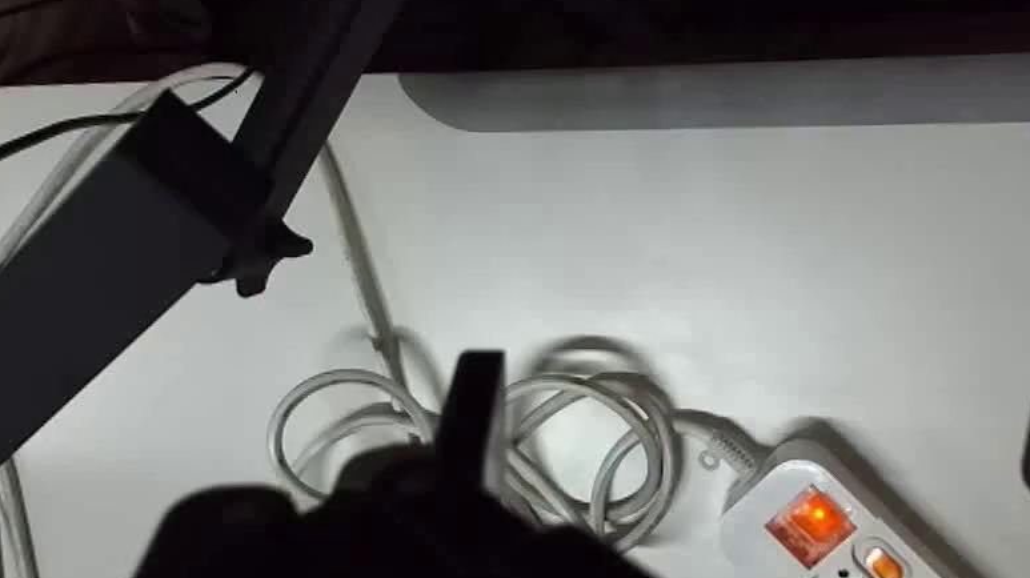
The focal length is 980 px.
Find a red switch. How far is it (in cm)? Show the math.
Location: (810, 524)
Edges: (786, 551), (837, 502)
Apparent size = √((837 - 786)² + (551 - 502)²) = 71 px
Real size ≈ 3.8 cm
Distance = focal length × real size / apparent size = 980 × 3.8 / 71 = 52.5 cm
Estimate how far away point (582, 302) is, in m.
0.56
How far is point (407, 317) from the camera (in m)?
0.59
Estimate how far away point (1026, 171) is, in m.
0.50
